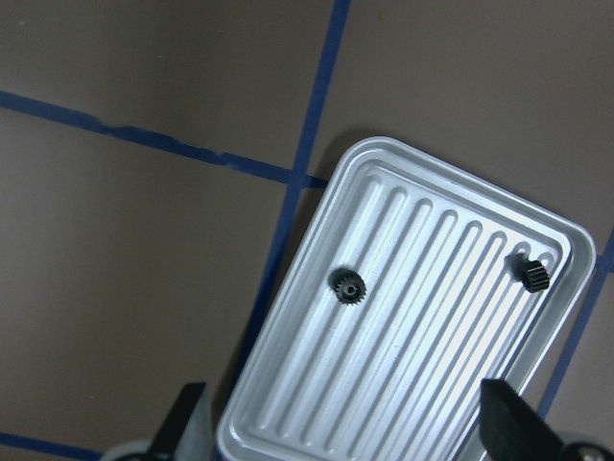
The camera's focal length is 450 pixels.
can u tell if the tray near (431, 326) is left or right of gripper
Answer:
right
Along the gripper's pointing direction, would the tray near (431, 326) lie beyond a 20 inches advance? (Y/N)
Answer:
N
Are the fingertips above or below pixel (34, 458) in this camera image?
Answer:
above
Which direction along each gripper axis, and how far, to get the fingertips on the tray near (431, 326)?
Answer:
3.1 inches right; 1.3 inches down; 6.7 inches forward
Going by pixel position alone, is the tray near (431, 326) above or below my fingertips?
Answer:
above
